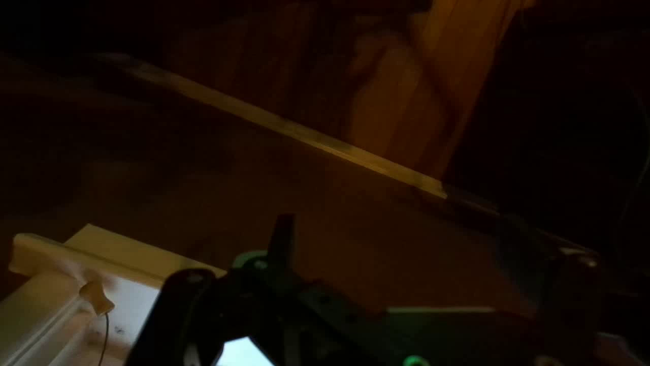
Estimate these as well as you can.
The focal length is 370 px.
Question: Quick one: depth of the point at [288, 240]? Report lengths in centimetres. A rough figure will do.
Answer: 14 centimeters

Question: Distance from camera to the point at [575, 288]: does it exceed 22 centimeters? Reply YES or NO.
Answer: NO

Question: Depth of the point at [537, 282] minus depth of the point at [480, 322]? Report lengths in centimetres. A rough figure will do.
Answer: 3 centimeters

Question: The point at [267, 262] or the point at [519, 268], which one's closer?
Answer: the point at [267, 262]

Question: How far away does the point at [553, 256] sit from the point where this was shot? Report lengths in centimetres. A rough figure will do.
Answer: 13 centimeters

